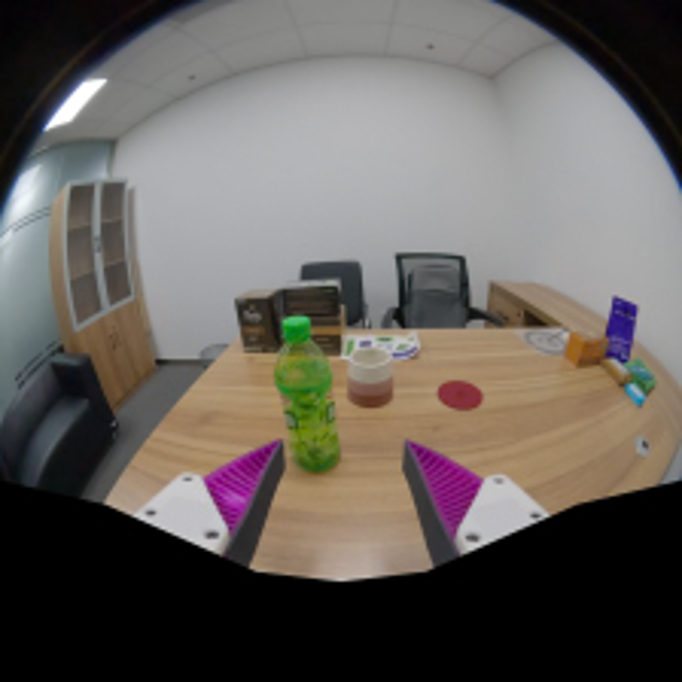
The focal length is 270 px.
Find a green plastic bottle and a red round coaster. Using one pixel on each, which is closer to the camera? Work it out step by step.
Green plastic bottle: pixel (302, 369), depth ≈ 26.7 cm
Red round coaster: pixel (452, 394), depth ≈ 45.4 cm
Comparison: 26.7 < 45.4
Closer to the camera: green plastic bottle
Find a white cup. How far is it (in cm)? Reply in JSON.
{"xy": [369, 369], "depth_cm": 42.0}
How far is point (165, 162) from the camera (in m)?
1.454
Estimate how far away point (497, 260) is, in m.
1.672
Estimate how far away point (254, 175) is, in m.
1.543
